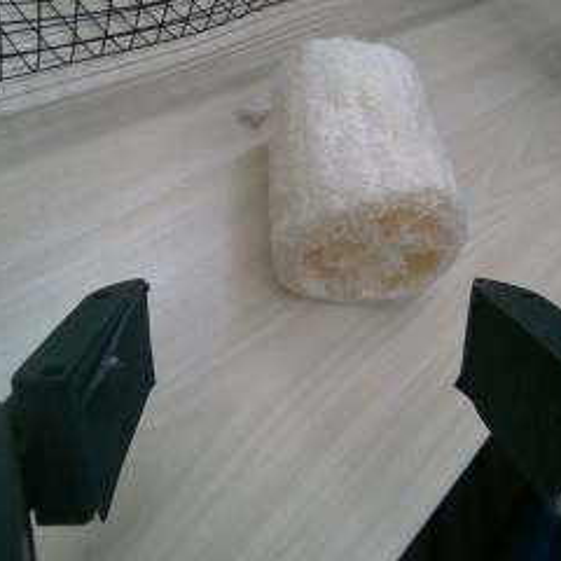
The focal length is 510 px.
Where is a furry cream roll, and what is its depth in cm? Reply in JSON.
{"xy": [368, 209], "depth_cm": 14.3}
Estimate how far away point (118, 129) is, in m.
0.20
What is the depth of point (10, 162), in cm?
17.3
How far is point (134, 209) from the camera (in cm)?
18.3
